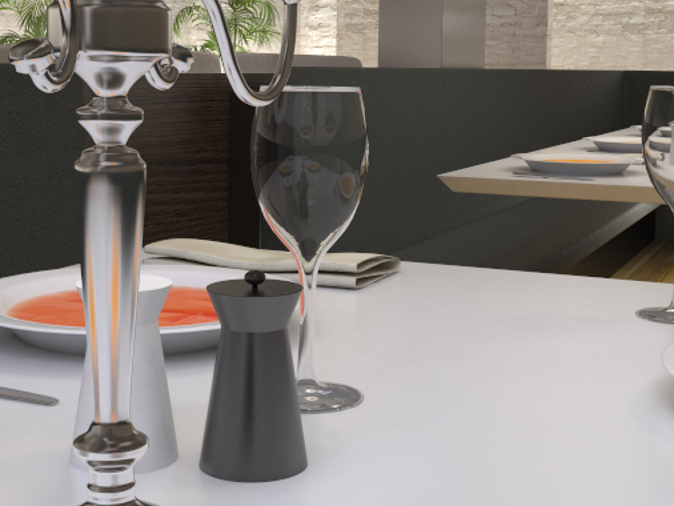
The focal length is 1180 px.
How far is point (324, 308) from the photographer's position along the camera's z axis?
1.20 m

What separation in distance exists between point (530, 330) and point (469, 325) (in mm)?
59

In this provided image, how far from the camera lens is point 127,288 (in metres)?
0.47

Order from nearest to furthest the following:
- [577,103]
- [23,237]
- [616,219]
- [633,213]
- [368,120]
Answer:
[23,237], [368,120], [616,219], [633,213], [577,103]

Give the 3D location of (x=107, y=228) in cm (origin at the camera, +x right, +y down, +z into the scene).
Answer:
(-9, -1, 46)

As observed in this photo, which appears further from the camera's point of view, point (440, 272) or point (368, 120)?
point (368, 120)

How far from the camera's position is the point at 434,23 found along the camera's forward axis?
17.7 feet

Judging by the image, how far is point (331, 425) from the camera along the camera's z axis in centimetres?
82

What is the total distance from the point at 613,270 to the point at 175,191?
11.5 ft

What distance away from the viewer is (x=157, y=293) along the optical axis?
71 centimetres

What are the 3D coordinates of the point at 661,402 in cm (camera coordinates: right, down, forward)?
(24, 11, 88)

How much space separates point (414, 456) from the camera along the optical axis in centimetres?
76

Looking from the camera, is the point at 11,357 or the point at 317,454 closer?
the point at 317,454

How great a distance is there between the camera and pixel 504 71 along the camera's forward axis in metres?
4.75

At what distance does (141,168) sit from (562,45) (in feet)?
42.3

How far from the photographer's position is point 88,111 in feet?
1.49

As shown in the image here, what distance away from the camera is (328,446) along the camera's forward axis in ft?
2.54

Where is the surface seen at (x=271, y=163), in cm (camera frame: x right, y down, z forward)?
(-5, -6, 82)

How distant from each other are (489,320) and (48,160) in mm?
1141

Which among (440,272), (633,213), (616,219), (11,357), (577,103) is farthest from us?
(577,103)

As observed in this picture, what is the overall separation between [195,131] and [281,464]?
7.19 ft

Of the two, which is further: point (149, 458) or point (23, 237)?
point (23, 237)

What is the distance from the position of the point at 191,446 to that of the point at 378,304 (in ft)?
1.58
